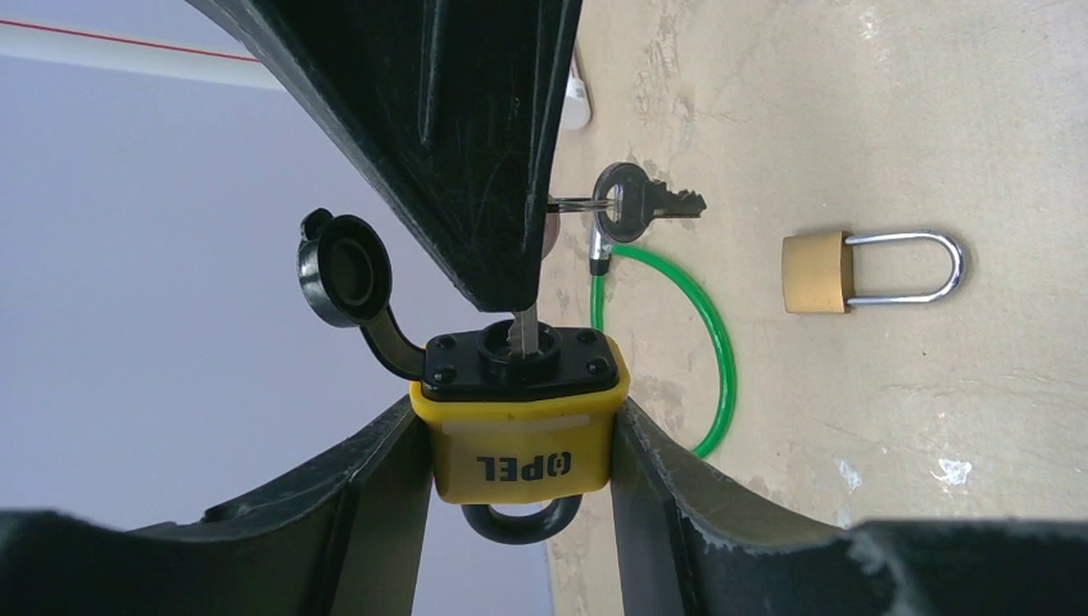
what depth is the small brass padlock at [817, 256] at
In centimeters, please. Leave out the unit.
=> 38.3
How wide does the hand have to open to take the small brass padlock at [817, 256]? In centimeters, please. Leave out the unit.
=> 4.5
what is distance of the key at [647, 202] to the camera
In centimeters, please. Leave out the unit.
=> 13.6
